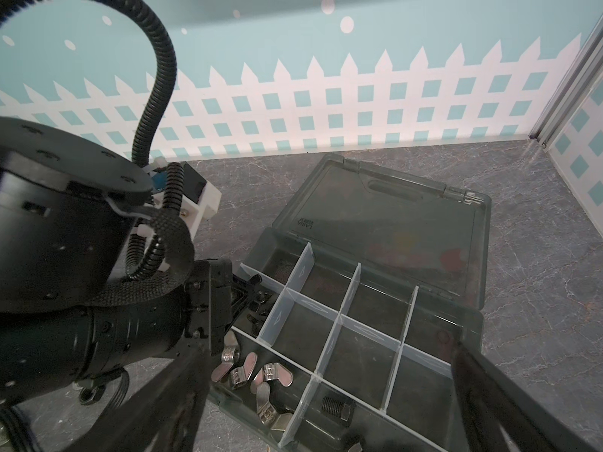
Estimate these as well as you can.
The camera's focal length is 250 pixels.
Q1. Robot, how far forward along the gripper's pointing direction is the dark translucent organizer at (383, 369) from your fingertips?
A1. Approx. 13.3 centimeters

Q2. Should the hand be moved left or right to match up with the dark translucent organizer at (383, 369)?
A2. Right

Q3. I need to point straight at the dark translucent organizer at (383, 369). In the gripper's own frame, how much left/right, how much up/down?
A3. 6.1 centimeters right, 19.7 centimeters down

